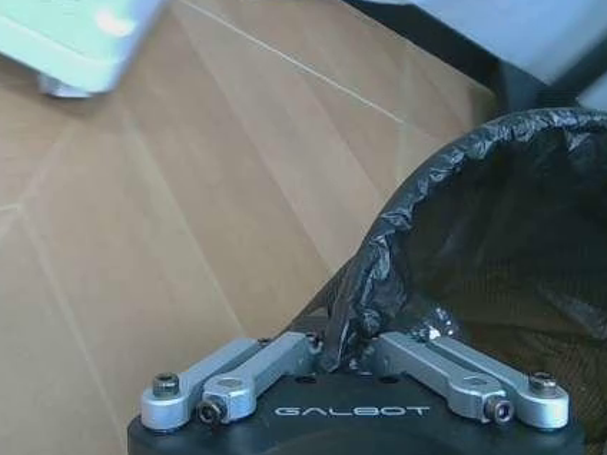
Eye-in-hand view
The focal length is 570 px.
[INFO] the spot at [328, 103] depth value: 31 in
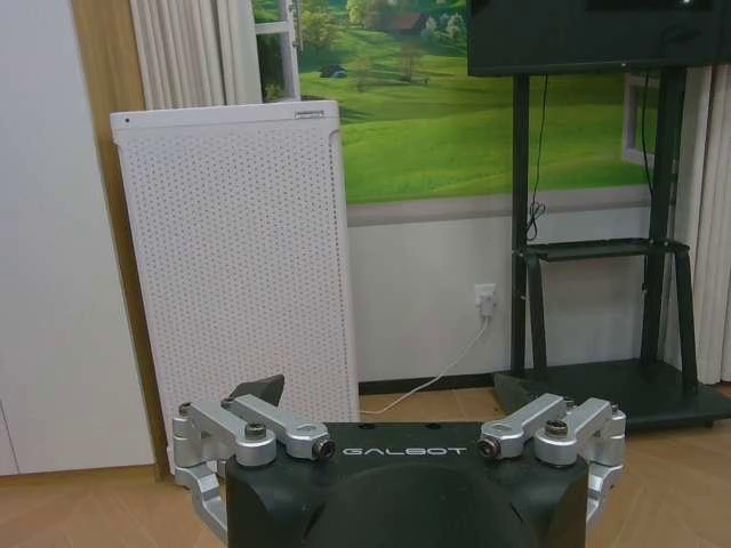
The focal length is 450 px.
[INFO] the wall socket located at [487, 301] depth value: 68 in
